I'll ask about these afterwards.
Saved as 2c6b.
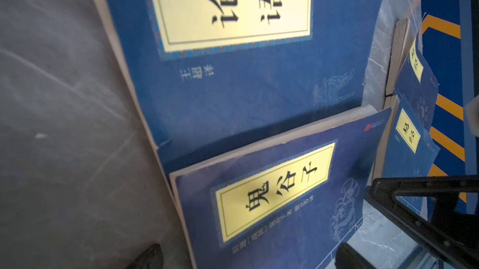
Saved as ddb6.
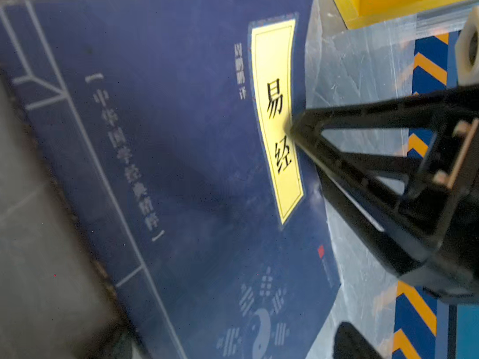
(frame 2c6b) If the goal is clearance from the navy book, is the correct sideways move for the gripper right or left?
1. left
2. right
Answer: 1
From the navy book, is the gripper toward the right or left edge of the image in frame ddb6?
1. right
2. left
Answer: 1
